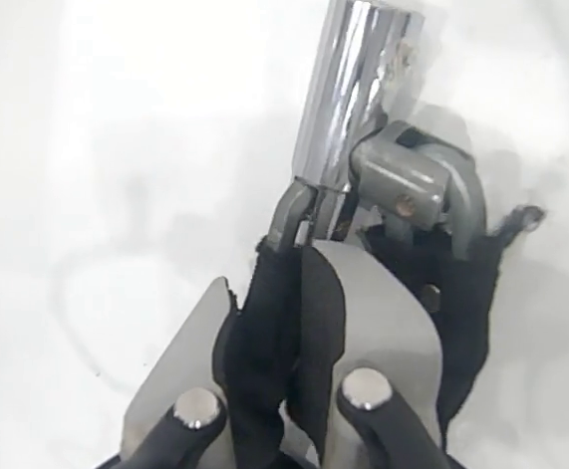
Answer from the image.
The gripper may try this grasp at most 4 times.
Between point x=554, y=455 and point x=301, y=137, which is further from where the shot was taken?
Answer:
point x=554, y=455
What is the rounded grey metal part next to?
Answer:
It is next to the shiny chrome cylinder.
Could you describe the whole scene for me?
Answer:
A gripper with grey and black fingers reaches in from the bottom over a pale white surface. A shiny chrome cylinder and a rounded grey metal part are near its fingertips.
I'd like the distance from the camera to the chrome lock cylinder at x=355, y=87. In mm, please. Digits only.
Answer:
96
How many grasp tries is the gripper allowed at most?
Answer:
4 tries
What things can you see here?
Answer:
A shiny metal cylinder, a grey metal part and gripper fingers
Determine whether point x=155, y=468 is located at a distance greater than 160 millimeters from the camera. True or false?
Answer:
False.
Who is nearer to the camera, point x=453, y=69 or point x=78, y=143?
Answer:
point x=453, y=69
